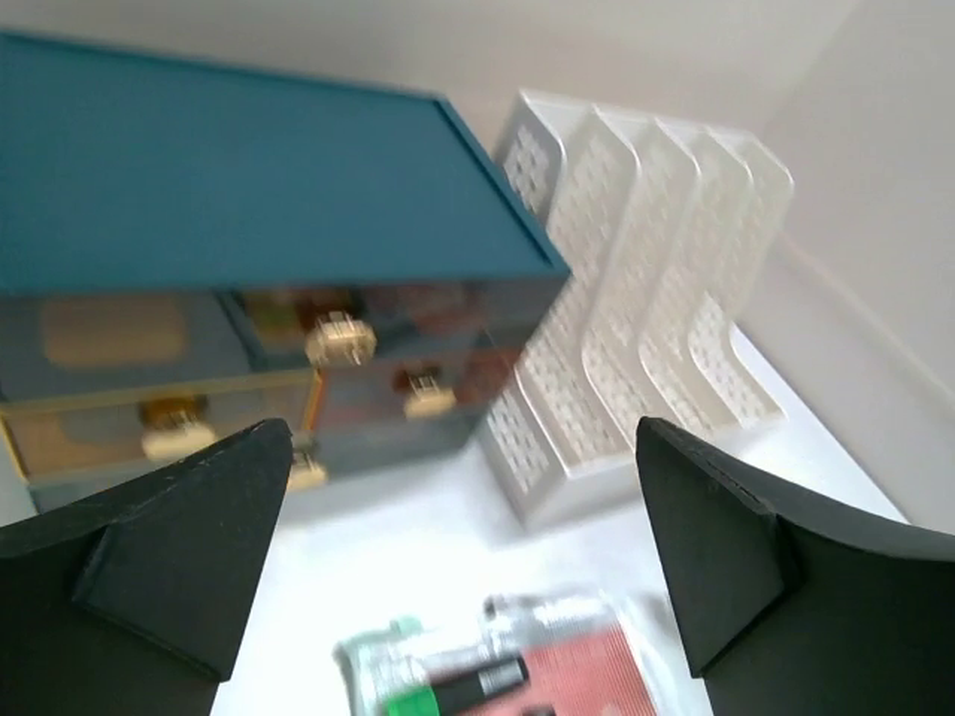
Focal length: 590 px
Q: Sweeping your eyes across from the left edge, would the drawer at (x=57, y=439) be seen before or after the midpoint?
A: before
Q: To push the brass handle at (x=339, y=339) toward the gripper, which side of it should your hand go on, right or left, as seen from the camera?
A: left
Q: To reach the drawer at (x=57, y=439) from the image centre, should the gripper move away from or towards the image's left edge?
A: towards
